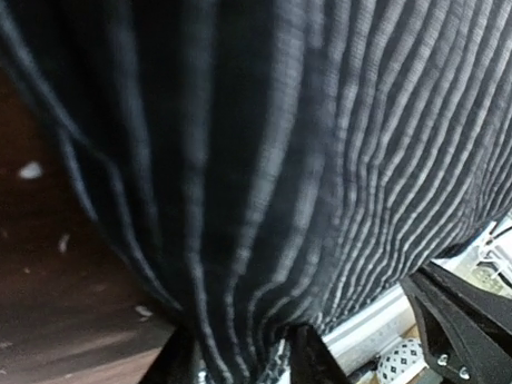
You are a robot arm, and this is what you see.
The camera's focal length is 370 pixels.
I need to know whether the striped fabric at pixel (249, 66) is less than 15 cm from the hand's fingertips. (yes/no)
Yes
